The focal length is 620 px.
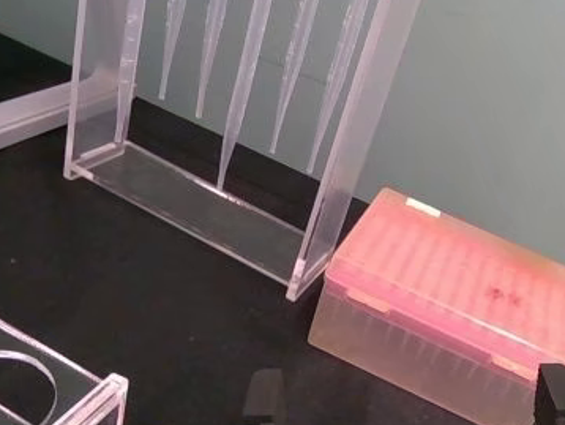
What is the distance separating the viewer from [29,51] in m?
0.496

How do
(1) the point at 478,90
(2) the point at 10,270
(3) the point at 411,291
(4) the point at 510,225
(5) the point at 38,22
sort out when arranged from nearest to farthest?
(3) the point at 411,291 < (2) the point at 10,270 < (1) the point at 478,90 < (4) the point at 510,225 < (5) the point at 38,22

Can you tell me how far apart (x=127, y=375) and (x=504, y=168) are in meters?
0.532

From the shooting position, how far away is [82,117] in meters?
0.357

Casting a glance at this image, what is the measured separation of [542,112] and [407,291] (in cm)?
44.8

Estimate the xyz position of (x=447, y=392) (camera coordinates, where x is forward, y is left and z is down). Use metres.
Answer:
(0.283, -0.077, 0.084)

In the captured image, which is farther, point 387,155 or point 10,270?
point 387,155

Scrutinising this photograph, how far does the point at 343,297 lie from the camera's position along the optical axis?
284 mm

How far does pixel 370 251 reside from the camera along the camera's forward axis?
0.293m

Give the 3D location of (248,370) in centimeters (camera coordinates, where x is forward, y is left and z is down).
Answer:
(28.3, 1.4, 7.0)

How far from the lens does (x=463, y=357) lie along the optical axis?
27.2 centimetres

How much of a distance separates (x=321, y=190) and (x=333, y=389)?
0.300 feet

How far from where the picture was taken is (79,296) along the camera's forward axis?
29.6 centimetres

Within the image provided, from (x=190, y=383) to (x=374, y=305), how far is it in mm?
86

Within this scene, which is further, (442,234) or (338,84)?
(442,234)

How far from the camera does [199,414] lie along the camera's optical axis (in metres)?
0.259

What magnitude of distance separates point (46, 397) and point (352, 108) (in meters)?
0.169

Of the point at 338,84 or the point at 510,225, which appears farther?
the point at 510,225

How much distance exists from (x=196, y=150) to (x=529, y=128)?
0.397 m

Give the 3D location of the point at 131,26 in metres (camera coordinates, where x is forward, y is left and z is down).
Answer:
(0.328, 0.076, -0.096)

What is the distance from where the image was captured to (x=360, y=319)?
0.937ft

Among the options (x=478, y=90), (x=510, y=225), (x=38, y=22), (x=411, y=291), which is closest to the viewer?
(x=411, y=291)

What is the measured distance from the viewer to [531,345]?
259 millimetres
